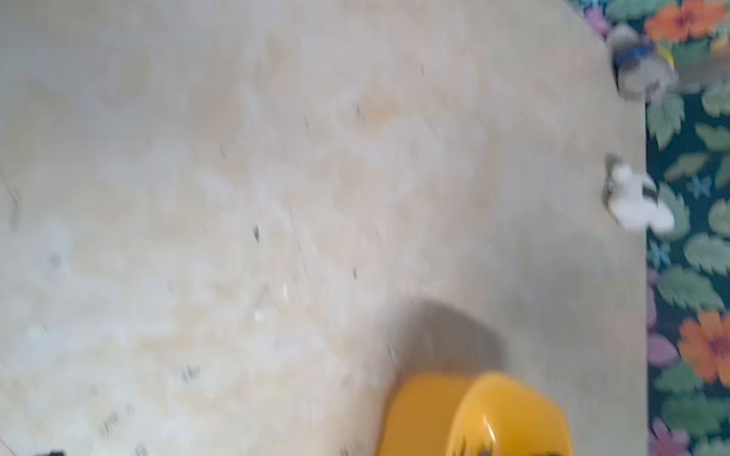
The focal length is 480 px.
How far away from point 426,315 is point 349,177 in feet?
0.418

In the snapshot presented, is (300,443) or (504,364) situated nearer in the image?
(300,443)

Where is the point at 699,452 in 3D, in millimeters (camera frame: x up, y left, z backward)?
(-273, -430, -706)

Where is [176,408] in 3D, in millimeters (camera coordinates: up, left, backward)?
(-91, 104, -255)

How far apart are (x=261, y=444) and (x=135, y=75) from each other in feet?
0.703

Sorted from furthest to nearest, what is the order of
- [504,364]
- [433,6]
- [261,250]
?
[504,364] → [433,6] → [261,250]

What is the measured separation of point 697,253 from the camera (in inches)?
29.40

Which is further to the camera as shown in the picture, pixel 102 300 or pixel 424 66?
pixel 424 66

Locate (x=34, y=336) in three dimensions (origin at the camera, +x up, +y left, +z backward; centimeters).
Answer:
(-4.7, 15.4, -20.9)

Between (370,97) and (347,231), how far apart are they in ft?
0.333

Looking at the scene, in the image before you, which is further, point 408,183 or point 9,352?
point 408,183

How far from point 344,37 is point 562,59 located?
0.371m

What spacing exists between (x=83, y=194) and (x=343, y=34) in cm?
21.7

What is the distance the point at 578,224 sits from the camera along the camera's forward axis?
61.0 centimetres

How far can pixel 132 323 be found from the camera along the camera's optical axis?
241 mm

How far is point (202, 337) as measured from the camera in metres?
0.267

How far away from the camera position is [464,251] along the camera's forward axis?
444mm

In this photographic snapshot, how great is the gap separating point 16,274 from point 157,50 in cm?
13.3

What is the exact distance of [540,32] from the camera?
0.586 meters

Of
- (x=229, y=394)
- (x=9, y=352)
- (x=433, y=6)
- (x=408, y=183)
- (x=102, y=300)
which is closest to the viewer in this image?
(x=9, y=352)

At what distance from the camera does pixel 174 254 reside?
0.258 m

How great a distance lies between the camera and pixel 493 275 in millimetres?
474

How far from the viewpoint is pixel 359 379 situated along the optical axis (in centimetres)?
34.8
